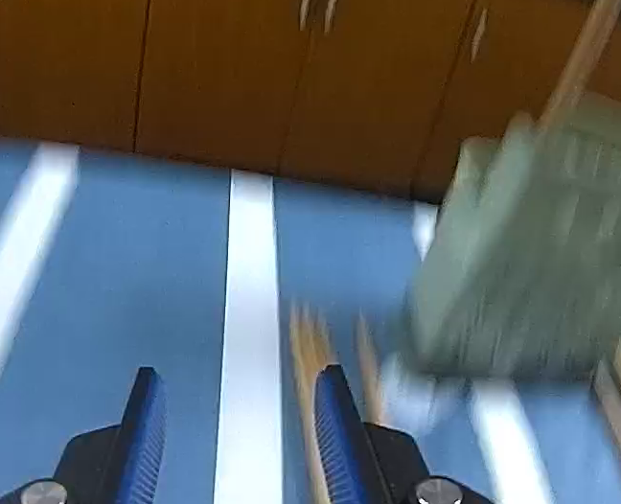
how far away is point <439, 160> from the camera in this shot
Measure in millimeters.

It's about 1589 millimeters away.

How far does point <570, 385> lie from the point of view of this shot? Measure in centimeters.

It's 32.1 centimeters away.

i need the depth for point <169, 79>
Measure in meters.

It's roughly 1.336 meters from the lens.

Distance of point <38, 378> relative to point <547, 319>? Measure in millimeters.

That's roughly 245 millimeters.

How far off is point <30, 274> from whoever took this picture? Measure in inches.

It's about 11.3 inches away.

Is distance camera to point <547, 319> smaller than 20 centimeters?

Nope

